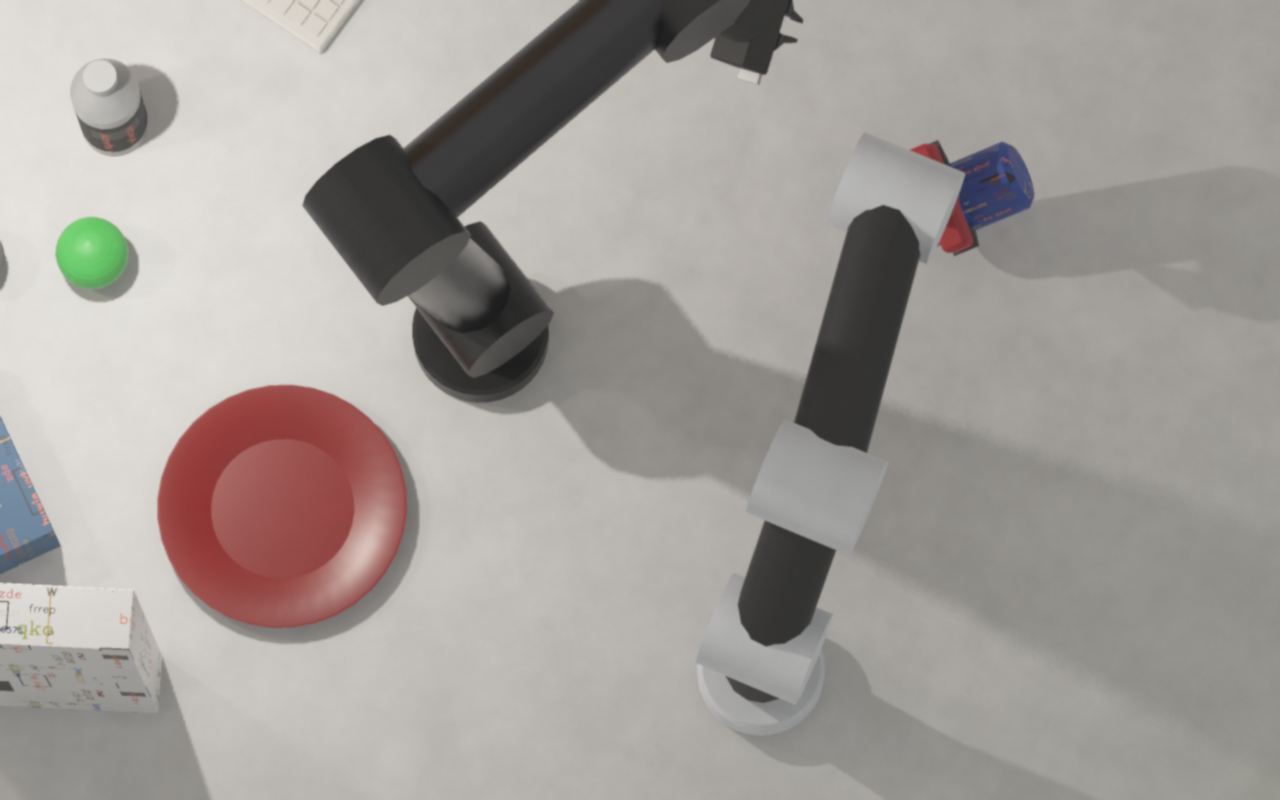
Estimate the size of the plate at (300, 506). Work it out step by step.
Real size ≈ 22.7 cm
Opposite edges: (157, 506), (406, 506)
Size in pixels = 406 − 157 = 249 px
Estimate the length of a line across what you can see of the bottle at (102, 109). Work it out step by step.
Real size ≈ 6.2 cm
Opposite edges: (77, 118), (141, 96)
Size in pixels = √((141 − 77)² + (118 − 96)²) = 68 px
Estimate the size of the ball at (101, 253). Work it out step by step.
Real size ≈ 6.5 cm
Opposite edges: (55, 253), (127, 253)
Size in pixels = 127 − 55 = 72 px
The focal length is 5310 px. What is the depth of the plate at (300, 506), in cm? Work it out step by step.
Depth = focal length × real size / size in pixels = 5310 × 22.7 / 249 = 484.1 cm
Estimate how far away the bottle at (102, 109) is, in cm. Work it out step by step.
Depth = focal length × real size / size in pixels = 5310 × 6.2 / 68 = 484.1 cm
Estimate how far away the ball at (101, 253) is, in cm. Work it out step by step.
Depth = focal length × real size / size in pixels = 5310 × 6.5 / 72 = 479.4 cm
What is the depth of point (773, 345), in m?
4.887
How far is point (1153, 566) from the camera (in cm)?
483.6
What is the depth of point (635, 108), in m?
4.943
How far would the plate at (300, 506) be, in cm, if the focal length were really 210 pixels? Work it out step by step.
Depth = focal length × real size / size in pixels = 210 × 22.7 / 249 = 19.1 cm
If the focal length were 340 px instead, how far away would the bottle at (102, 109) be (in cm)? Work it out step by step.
Depth = focal length × real size / size in pixels = 340 × 6.2 / 68 = 31.0 cm
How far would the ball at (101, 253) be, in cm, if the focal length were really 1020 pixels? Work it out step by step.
Depth = focal length × real size / size in pixels = 1020 × 6.5 / 72 = 92.1 cm
